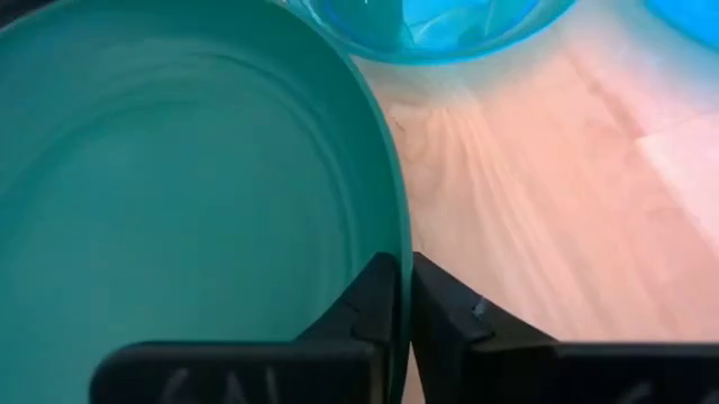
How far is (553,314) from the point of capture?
124mm

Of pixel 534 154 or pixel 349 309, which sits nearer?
pixel 349 309

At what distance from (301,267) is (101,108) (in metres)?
0.122

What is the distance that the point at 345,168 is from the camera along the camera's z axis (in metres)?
0.136

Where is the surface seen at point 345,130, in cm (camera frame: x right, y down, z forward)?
(-0.6, -2.7, 13.5)

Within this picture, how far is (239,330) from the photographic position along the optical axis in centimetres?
13.2

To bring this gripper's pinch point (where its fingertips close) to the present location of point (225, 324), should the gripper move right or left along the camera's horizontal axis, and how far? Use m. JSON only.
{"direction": "left", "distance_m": 0.061}

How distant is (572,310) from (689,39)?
0.409 feet

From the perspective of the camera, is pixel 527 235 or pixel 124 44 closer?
pixel 527 235

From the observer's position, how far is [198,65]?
0.161 m

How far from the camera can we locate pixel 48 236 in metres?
0.153

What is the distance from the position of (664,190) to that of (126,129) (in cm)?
22.1

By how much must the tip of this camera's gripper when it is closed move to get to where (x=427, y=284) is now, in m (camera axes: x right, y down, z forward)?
(0.004, -0.001, -0.027)

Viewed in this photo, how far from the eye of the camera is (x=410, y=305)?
0.303 ft

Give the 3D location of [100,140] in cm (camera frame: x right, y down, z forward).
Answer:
(-11.8, -2.9, 16.3)

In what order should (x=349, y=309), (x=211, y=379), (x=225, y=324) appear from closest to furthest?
1. (x=211, y=379)
2. (x=349, y=309)
3. (x=225, y=324)

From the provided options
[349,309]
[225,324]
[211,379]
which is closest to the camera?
[211,379]

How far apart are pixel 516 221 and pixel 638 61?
0.088 meters

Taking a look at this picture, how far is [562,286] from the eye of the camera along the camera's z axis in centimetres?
12.7

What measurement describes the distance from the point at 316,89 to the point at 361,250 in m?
0.065

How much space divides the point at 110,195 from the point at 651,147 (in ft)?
0.722

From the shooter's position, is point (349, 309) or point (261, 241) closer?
point (349, 309)

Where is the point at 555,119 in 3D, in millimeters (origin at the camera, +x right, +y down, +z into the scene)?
(79, -35, 147)

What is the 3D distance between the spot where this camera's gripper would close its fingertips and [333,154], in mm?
53

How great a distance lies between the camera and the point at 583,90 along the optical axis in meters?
0.150

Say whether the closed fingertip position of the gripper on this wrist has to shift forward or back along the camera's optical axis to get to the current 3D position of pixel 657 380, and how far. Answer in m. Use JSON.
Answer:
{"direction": "back", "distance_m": 0.073}

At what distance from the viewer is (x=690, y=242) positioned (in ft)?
0.411
